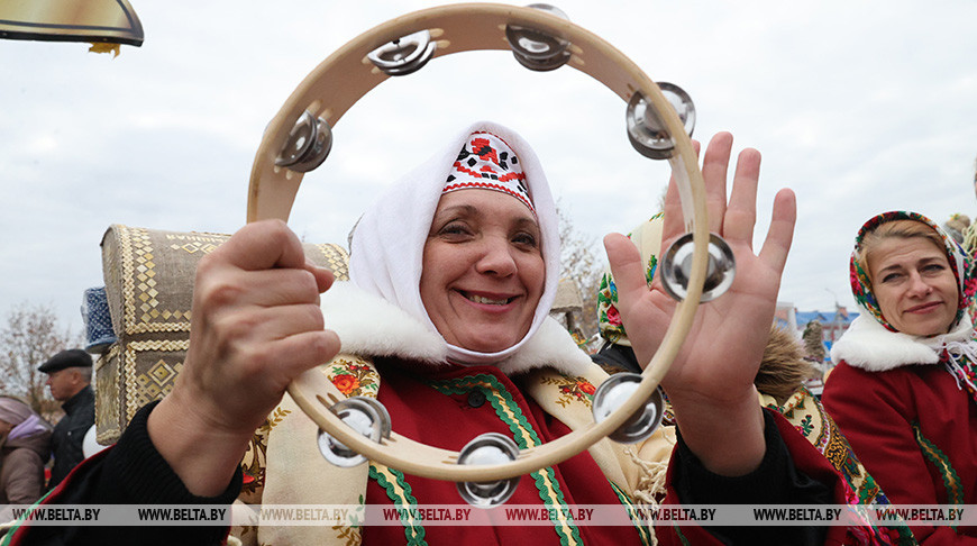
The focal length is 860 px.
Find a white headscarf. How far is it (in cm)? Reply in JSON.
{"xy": [412, 225], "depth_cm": 93.3}
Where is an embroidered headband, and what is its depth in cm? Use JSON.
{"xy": [489, 169], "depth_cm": 96.4}
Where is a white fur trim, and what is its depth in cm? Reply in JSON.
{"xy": [427, 345], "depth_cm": 88.3}
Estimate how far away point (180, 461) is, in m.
0.669
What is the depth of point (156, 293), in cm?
109.9
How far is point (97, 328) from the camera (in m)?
1.228
